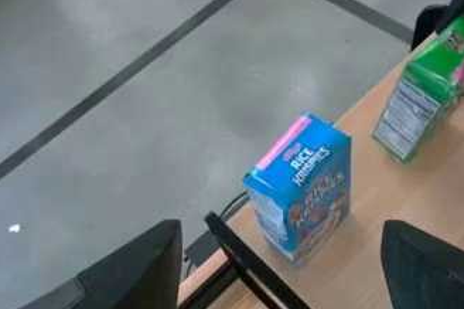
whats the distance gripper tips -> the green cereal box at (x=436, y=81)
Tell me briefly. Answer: Around 26.3cm, I'd say.
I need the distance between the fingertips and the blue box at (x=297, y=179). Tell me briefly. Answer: The fingertips are 20.0cm from the blue box at (x=297, y=179).
